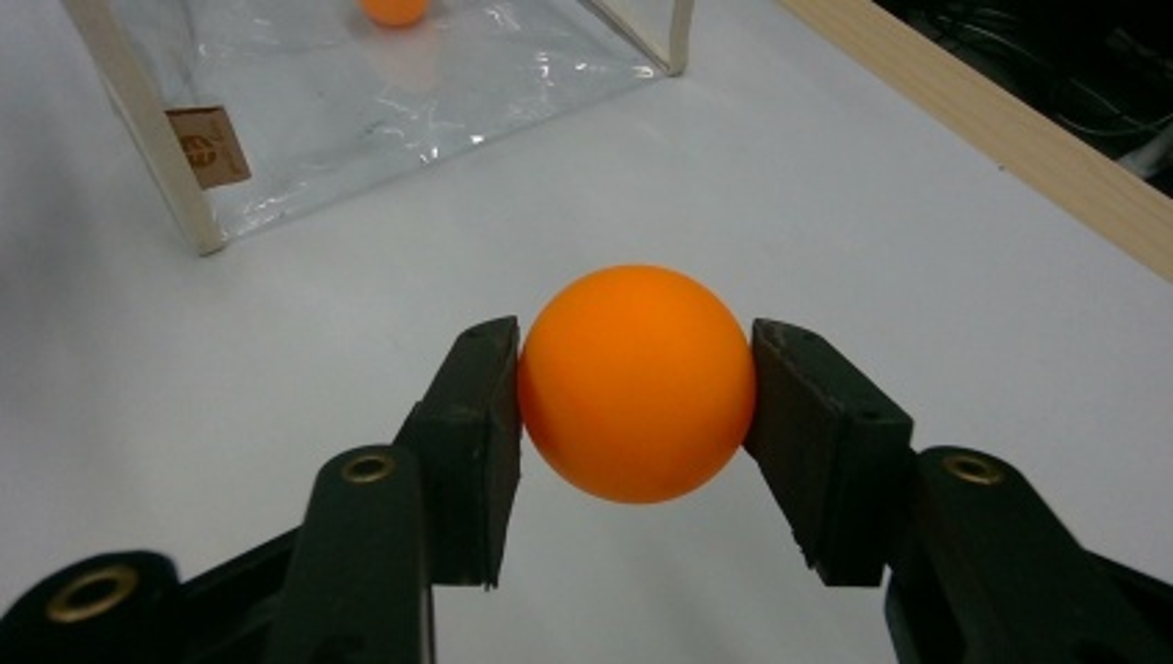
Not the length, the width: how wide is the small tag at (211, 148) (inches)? 0.7 in
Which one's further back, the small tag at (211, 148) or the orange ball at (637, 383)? The small tag
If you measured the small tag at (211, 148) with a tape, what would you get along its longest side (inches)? 1.2 in
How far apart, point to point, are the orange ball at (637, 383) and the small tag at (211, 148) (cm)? 20.5 cm
